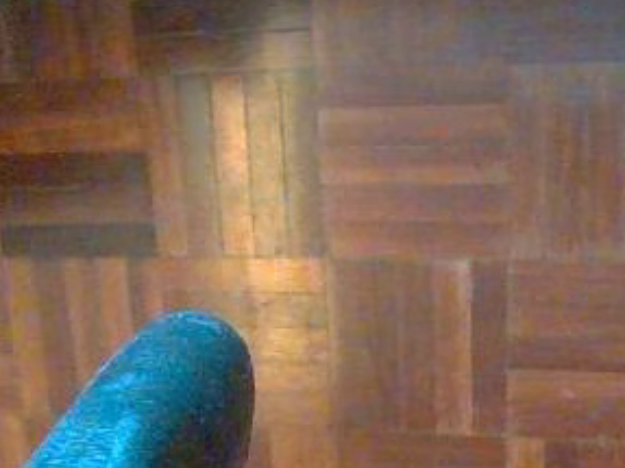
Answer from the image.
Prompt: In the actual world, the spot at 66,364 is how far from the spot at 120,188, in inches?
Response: 6.1 inches

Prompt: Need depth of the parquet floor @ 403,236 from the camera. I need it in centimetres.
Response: 65.4 centimetres

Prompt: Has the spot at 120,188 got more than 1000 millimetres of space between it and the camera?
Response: Nope

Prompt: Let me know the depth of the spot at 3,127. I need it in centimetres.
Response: 73.1 centimetres

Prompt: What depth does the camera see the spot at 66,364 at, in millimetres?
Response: 746 millimetres

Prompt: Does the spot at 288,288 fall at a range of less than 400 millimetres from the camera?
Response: Nope

